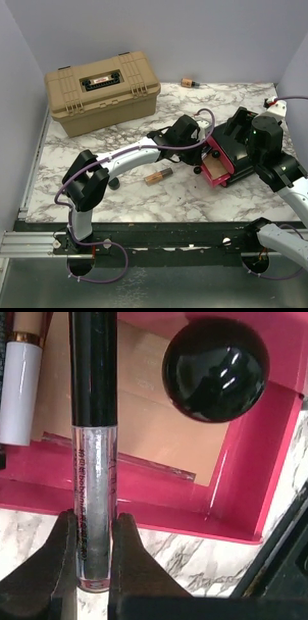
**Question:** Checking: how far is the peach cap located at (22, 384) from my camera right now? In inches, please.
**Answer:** 6.0

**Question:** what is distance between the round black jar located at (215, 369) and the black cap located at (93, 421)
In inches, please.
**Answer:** 1.5

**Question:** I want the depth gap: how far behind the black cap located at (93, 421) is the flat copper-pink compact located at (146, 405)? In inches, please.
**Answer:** 2.6

